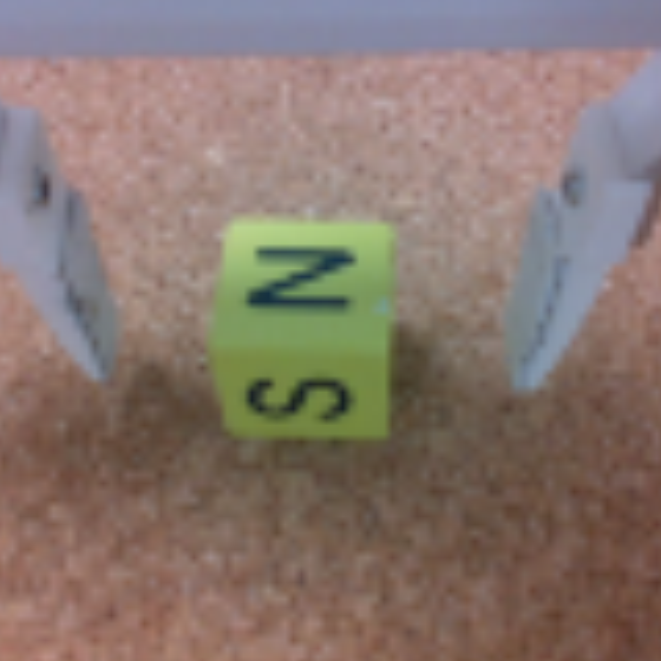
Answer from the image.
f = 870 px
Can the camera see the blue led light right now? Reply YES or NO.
NO
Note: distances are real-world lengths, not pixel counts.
Tell me the distance between the spot at pixel [177, 334] and the spot at pixel [177, 524].
4.9 centimetres
The yellow block at pixel [318, 334] to the spot at pixel [450, 260], how far?
6.6 centimetres
